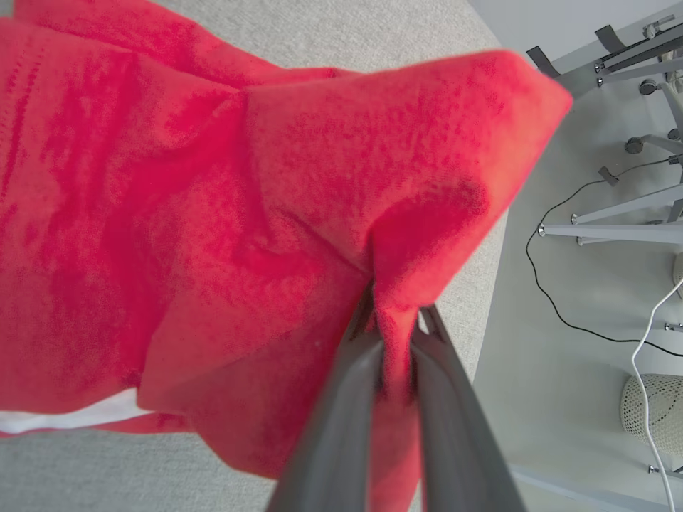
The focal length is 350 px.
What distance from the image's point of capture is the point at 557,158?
1172 millimetres

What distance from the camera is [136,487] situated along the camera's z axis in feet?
0.583

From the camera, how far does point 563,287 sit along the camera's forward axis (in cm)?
115.8

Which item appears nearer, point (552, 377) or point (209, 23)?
point (209, 23)

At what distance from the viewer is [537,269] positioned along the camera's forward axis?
1089 millimetres

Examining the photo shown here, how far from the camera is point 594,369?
1.222 m

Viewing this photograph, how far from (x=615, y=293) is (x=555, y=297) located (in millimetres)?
463

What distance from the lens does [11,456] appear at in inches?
6.12

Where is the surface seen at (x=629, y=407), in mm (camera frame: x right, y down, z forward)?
(1198, 638, 1308)

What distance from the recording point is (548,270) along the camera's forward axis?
3.676 feet

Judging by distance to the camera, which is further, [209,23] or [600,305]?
[600,305]

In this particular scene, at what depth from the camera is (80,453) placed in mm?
167

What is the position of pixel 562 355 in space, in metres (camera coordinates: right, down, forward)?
(0.761, 0.344, 1.123)

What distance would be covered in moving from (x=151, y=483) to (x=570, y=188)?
1.438 meters

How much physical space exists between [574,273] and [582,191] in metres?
0.324

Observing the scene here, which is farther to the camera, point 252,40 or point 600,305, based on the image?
point 600,305

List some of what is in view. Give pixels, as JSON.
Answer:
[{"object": "garment", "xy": [176, 214]}]

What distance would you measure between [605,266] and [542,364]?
22.92 inches
